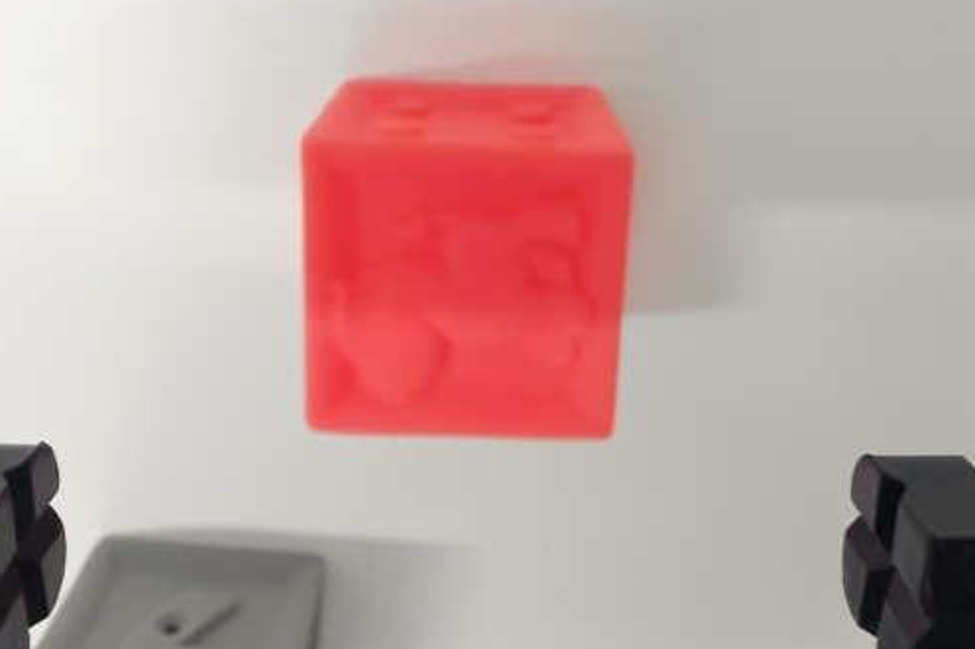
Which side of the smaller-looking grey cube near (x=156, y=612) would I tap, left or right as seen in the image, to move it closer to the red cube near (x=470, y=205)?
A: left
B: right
A
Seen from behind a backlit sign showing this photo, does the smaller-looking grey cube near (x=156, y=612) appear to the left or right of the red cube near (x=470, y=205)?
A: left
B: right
B
